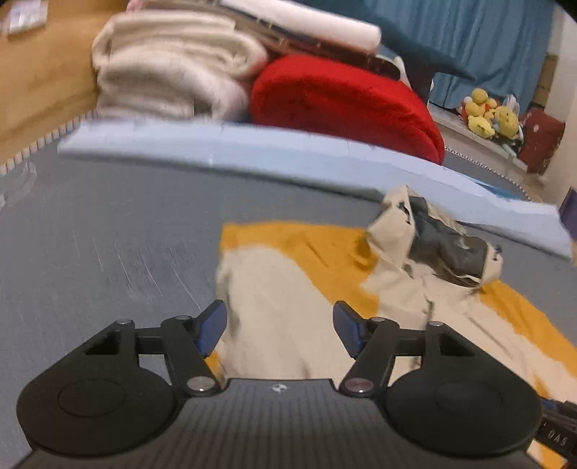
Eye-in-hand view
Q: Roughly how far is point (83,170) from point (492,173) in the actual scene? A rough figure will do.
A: Around 63 inches.
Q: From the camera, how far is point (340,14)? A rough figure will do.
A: Estimated at 23 inches.
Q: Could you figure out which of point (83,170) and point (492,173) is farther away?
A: point (492,173)
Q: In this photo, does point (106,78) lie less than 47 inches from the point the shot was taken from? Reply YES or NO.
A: YES
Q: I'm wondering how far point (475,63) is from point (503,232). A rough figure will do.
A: They're about 62 inches apart.
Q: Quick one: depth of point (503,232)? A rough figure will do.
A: 23 inches.
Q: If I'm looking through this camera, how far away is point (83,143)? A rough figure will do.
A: Around 22 inches.
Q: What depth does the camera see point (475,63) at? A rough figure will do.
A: About 48 inches.
